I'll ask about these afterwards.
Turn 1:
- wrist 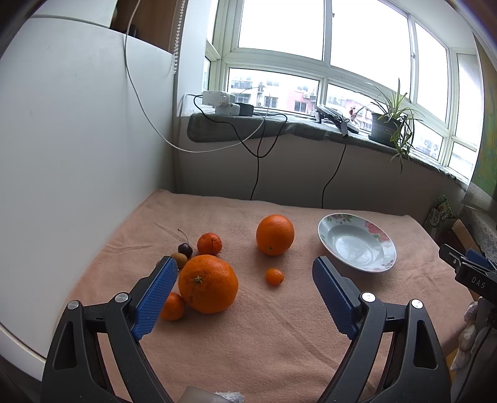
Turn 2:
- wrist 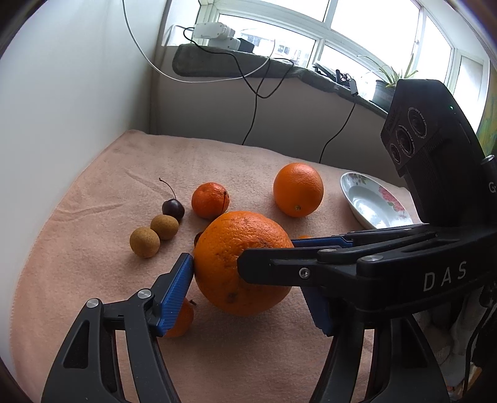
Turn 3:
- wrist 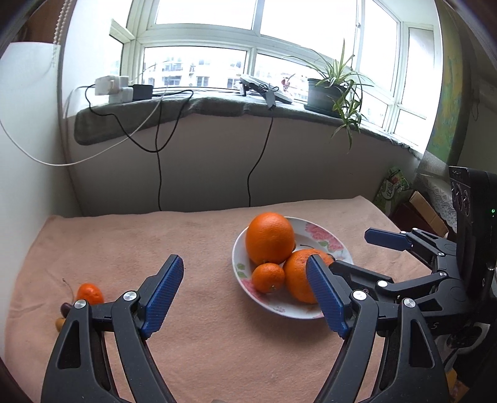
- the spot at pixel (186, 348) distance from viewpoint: 155 mm.
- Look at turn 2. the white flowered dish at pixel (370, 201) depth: 315 mm.
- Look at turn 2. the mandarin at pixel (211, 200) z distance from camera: 190 mm.
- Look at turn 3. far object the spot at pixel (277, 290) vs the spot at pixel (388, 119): The spot at pixel (388, 119).
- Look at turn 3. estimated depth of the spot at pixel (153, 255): 251 mm.
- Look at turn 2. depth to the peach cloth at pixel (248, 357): 109 mm.
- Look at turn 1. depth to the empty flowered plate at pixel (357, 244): 347 mm.
